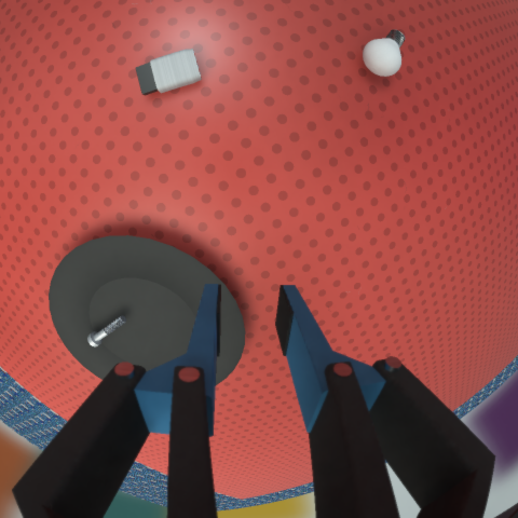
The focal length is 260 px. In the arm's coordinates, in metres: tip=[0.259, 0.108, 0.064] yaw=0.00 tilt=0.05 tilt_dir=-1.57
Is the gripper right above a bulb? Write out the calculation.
Bulb: at (384, 54)
Spot straight below the gripper: (238, 222)
Gap right in the image ~ 0.098 m
Gap up in the image ~ 0.143 m
Image right, in the arm's axes = (cos(yaw), sin(yaw)) = (cos(0.00), sin(0.00)) = (1.000, 0.000)
Image up, in the arm's axes = (-sin(yaw), cos(yaw)) = (0.000, 1.000)
Move = gap right * image right + gap up * image up = 0.098 * (1.000, 0.000) + 0.143 * (0.000, 1.000) = (0.098, 0.143) m
Target = tip + move = (0.259, 0.108) + (0.098, 0.143) = (0.357, 0.251) m
Distance to move = sqrt(0.098**2 + 0.143**2) = 0.173 m
Lined up (within 0.02 m)? 0.173 >= 0.02, so no
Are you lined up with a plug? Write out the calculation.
Plug: at (168, 72)
Spot straight below the gripper: (238, 222)
Gap right in the image ~ -0.053 m
Gap up in the image ~ 0.114 m
Image right, in the arm's axes = (cos(yaw), sin(yaw)) = (cos(0.00), sin(0.00)) = (1.000, 0.000)
Image up, in the arm's axes = (-sin(yaw), cos(yaw)) = (0.000, 1.000)
Move = gap right * image right + gap up * image up = -0.053 * (1.000, 0.000) + 0.114 * (0.000, 1.000) = (-0.053, 0.114) m
Target = tip + move = (0.259, 0.108) + (-0.053, 0.114) = (0.206, 0.222) m
Distance to move = sqrt((-0.053)**2 + 0.114**2) = 0.126 m
Lined up (within 0.02 m)? 0.126 >= 0.02, so no
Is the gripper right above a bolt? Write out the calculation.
Bolt: at (97, 337)
Spot straight below the gripper: (238, 222)
Gap right in the image ~ -0.139 m
Gap up in the image ~ -0.116 m
Image right, in the arm's axes = (cos(yaw), sin(yaw)) = (cos(0.00), sin(0.00)) = (1.000, 0.000)
Image up, in the arm's axes = (-sin(yaw), cos(yaw)) = (0.000, 1.000)
Move = gap right * image right + gap up * image up = -0.139 * (1.000, 0.000) + (-0.116) * (0.000, 1.000) = (-0.139, -0.116) m
Target = tip + move = (0.259, 0.108) + (-0.139, -0.116) = (0.120, -0.008) m
Distance to move = sqrt((-0.139)**2 + (-0.116)**2) = 0.181 m
Lined up (within 0.02 m)? 0.181 >= 0.02, so no
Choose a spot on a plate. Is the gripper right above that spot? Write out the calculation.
Plate: at (145, 300)
Spot straight below the gripper: (238, 222)
Gap right in the image ~ -0.084 m
Gap up in the image ~ -0.074 m
Image right, in the arm's axes = (cos(yaw), sin(yaw)) = (cos(0.00), sin(0.00)) = (1.000, 0.000)
Image up, in the arm's axes = (-sin(yaw), cos(yaw)) = (0.000, 1.000)
Move = gap right * image right + gap up * image up = -0.084 * (1.000, 0.000) + (-0.074) * (0.000, 1.000) = (-0.084, -0.074) m
Target = tip + move = (0.259, 0.108) + (-0.084, -0.074) = (0.175, 0.034) m
Distance to move = sqrt((-0.084)**2 + (-0.074)**2) = 0.112 m
Lined up (within 0.02 m)? 0.112 >= 0.02, so no
